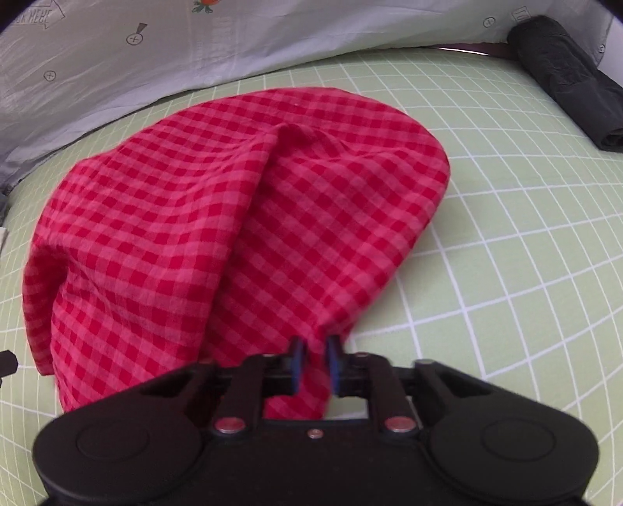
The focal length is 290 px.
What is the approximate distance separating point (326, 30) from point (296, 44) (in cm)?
5.0

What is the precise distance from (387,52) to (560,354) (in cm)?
49.0

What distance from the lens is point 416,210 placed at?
0.563 feet

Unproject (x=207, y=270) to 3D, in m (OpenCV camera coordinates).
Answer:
(-0.054, 0.000, 0.133)

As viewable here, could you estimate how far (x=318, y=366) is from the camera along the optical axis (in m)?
0.134

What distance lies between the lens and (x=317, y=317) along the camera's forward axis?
149mm

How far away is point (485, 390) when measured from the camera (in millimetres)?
67

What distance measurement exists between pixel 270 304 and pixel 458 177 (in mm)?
201

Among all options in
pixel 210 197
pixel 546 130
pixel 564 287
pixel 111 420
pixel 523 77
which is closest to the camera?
pixel 111 420

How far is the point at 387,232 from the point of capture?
0.168 metres

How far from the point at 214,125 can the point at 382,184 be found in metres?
0.140

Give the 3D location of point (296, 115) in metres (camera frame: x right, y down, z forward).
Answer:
(-0.017, -0.124, 0.209)

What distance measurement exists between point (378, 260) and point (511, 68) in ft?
1.817

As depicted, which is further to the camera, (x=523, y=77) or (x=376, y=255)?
(x=523, y=77)

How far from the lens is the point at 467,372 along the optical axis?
0.524ft

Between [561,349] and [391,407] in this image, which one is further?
[561,349]

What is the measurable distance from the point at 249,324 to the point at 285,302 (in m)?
0.022

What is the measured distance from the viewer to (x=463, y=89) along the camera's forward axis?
31.2 cm

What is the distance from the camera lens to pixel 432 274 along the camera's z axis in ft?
0.633

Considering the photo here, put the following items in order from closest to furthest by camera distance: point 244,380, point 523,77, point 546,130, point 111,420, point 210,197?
point 111,420, point 244,380, point 210,197, point 546,130, point 523,77

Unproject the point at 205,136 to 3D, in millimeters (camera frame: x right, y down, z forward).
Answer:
(-88, -105, 197)

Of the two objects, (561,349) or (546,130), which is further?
(546,130)

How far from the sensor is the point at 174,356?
0.120 metres
